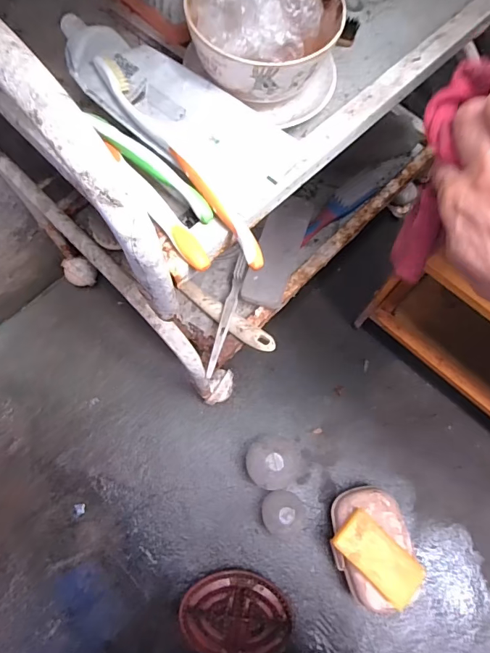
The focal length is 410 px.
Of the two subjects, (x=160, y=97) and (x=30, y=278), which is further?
(x=30, y=278)

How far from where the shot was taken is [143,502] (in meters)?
0.599

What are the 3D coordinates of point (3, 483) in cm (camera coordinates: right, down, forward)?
(-35.7, 23.2, 60.7)

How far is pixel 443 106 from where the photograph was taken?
281 mm

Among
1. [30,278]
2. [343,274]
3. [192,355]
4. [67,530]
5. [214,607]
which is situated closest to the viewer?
[192,355]

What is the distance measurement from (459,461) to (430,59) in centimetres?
55.7

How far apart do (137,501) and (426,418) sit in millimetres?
459

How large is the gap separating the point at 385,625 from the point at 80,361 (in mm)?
585

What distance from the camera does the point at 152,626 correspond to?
549mm

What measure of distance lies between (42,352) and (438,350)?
625 mm

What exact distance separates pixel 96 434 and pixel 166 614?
26.7cm

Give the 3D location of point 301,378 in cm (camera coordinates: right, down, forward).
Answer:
(9.0, 8.3, 65.5)

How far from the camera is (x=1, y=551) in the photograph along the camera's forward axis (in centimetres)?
57.2

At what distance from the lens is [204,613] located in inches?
20.61

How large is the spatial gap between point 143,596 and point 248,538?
0.524 ft

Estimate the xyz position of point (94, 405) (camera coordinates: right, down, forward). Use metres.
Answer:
(-0.236, 0.124, 0.643)

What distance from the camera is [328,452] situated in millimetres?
629

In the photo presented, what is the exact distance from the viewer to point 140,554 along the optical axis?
22.61 inches

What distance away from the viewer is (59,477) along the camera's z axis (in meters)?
0.610

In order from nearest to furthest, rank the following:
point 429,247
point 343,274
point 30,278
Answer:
point 429,247, point 30,278, point 343,274

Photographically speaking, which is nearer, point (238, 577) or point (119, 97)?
point (119, 97)

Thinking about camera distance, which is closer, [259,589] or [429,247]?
[429,247]

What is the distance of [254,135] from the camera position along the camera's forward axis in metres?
0.262
